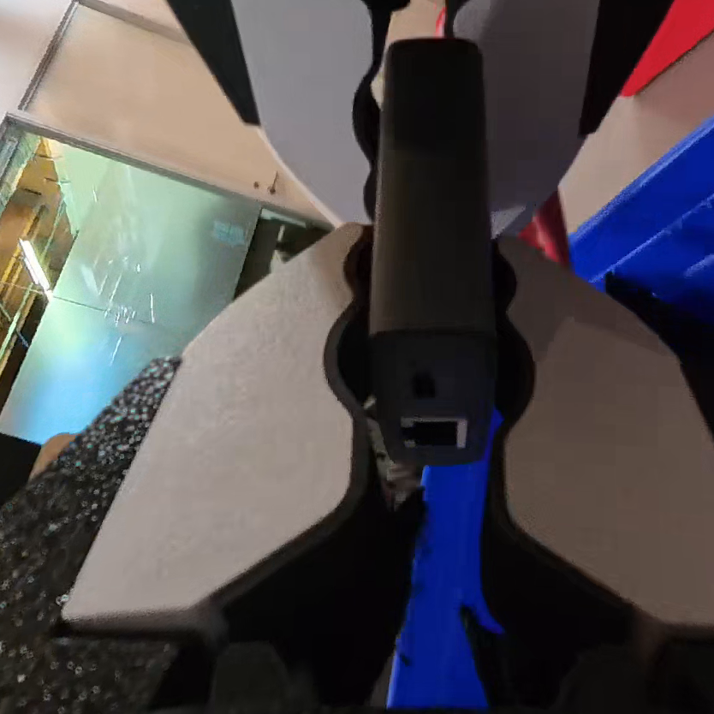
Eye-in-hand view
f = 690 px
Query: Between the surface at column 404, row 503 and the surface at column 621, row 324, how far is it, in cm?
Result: 30.2 cm.
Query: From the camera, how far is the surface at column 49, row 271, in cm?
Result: 405.4 cm.
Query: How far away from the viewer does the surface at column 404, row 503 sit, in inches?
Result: 15.3 in.
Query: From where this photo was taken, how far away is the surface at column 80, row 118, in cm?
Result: 416.0 cm.
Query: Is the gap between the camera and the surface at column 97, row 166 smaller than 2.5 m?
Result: No.
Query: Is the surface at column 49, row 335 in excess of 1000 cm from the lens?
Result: No.
